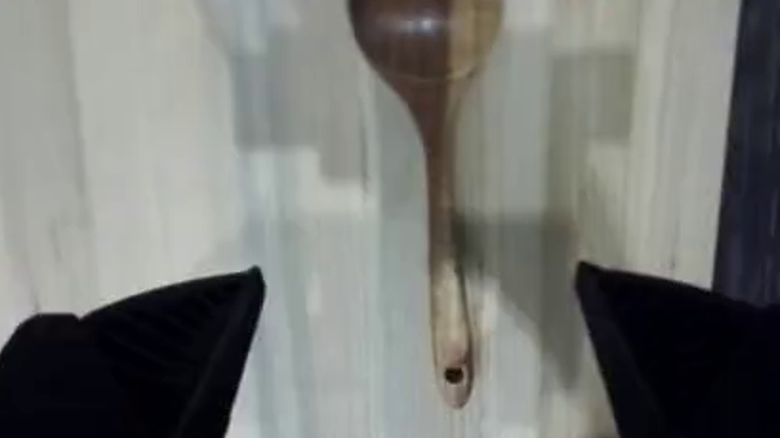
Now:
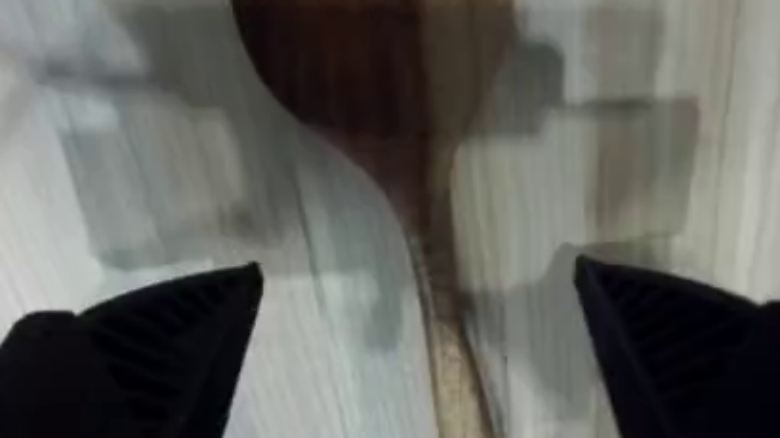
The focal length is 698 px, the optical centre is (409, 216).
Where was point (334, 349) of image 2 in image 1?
[369, 232]
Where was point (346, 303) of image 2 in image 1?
[381, 198]
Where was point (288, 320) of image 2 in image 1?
[343, 205]
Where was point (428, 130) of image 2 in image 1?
[447, 83]
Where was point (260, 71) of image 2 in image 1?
[354, 34]
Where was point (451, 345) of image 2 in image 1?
[446, 238]
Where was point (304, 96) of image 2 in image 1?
[377, 52]
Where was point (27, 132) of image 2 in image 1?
[213, 56]
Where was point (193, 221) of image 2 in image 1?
[296, 126]
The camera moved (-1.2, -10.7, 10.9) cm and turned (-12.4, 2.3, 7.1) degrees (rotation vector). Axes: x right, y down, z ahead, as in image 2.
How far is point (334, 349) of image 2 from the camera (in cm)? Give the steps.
Match in image 1: (369, 232)
Lens distortion: small
With the camera's turn undone = (369, 232) rotated by (12.4, -2.3, -7.1) degrees = (333, 86)
Shift in y = 86 - 349 = -263 px
Pixels from centre = 86 - 216 = -130 px
Depth = (focal length * move down - pixels from centre * move ahead) / shift = (698 * (-10.7) - (-130) * 10.9) / (-263) = (-7468.6 - (-1417)) / (-263) = -6051.6 / (-263) = 23.0 cm
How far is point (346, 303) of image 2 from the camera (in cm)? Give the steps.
Match in image 1: (381, 198)
Lens distortion: small
With the camera's turn undone = (381, 198) rotated by (12.4, -2.3, -7.1) degrees = (340, 49)
Shift in y = 49 - 303 = -254 px
Pixels from centre = 49 - 216 = -167 px
Depth = (focal length * move down - pixels from centre * move ahead) / shift = (698 * (-10.7) - (-167) * 10.9) / (-254) = (-7468.6 - (-1820.3)) / (-254) = -5648.3 / (-254) = 22.2 cm
